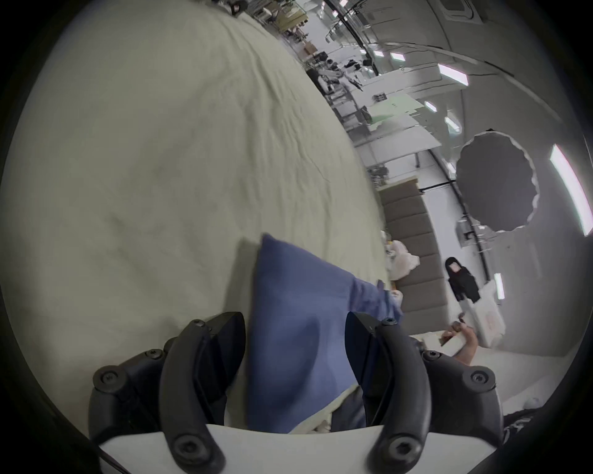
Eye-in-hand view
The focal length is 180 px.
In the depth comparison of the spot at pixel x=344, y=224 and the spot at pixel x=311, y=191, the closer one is the spot at pixel x=311, y=191.
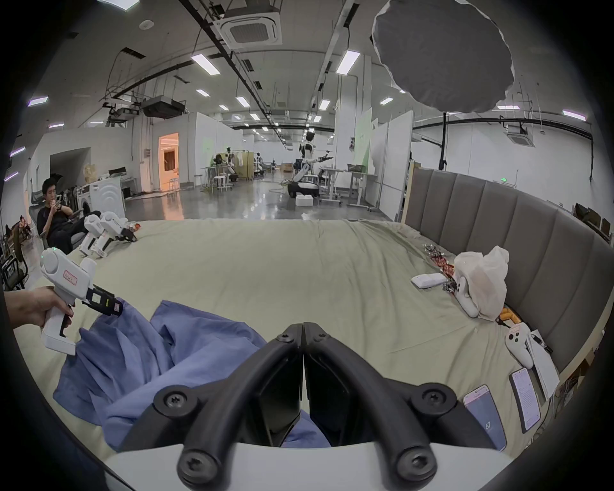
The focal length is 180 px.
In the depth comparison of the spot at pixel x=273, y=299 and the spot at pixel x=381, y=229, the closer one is the spot at pixel x=273, y=299.
